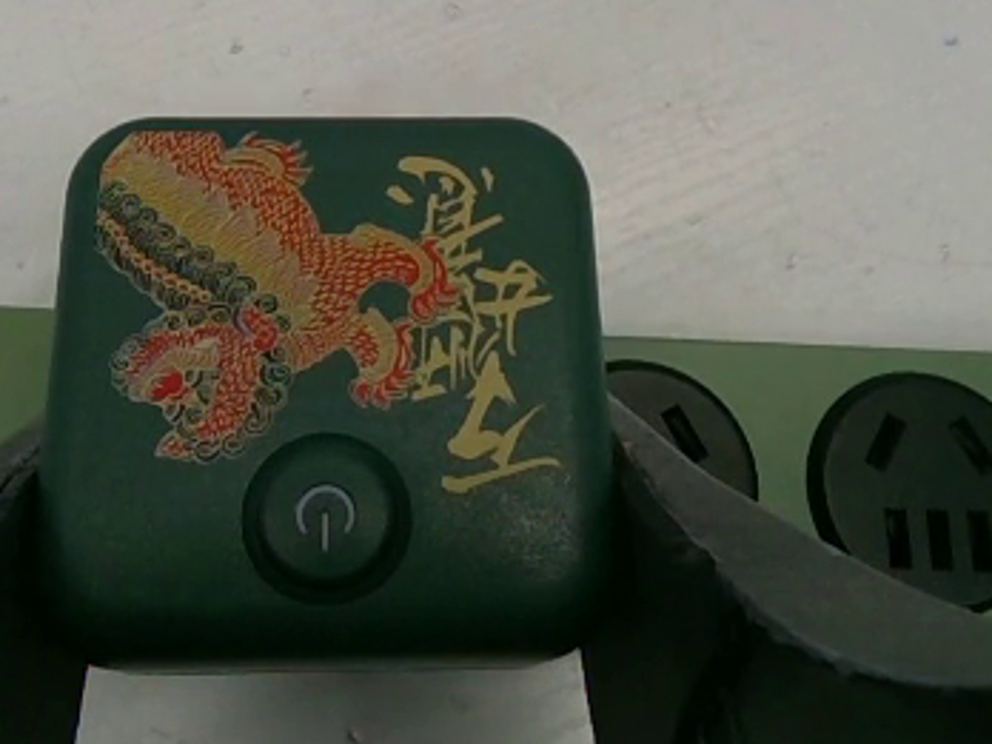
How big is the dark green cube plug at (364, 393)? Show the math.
Actual size ≈ 5.5 cm
Edge pixels: (49, 393), (602, 393)
Apparent size = 602 − 49 = 553 px
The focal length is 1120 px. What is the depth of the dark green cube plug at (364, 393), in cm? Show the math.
Depth = focal length × actual size ÷ apparent size = 1120 × 5.5 ÷ 553 = 11.1 cm
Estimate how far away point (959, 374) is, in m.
0.176
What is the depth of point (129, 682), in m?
0.183
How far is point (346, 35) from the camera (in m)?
0.213
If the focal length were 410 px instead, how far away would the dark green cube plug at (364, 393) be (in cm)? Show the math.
Depth = focal length × actual size ÷ apparent size = 410 × 5.5 ÷ 553 = 4.1 cm
